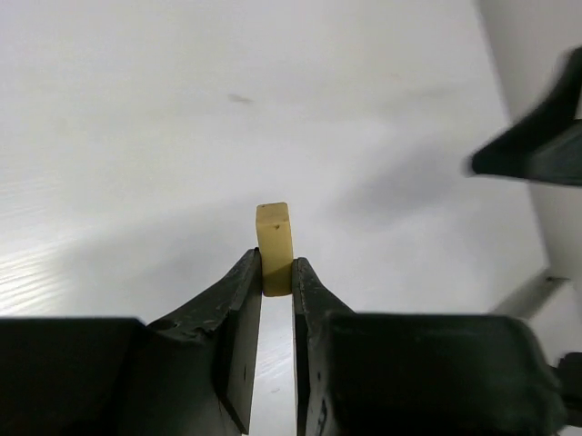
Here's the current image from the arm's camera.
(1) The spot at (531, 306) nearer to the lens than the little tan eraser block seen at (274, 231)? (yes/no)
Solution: no
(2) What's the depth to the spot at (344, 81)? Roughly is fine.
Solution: around 47 centimeters
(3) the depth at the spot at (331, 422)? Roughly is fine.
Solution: around 3 centimeters
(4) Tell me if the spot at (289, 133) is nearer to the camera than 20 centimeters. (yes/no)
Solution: no
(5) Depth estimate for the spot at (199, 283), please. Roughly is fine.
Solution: around 34 centimeters
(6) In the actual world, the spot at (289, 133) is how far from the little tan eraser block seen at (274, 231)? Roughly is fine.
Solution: around 30 centimeters
